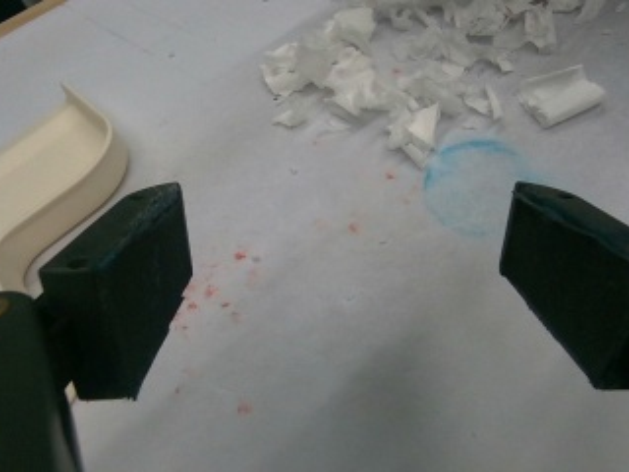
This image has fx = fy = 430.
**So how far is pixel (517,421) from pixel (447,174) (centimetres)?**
9.4 centimetres.

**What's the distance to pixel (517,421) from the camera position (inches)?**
4.6 inches.

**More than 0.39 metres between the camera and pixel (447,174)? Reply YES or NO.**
NO.

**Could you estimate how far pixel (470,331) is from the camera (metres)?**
0.133 metres.

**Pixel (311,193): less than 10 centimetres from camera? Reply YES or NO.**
NO.

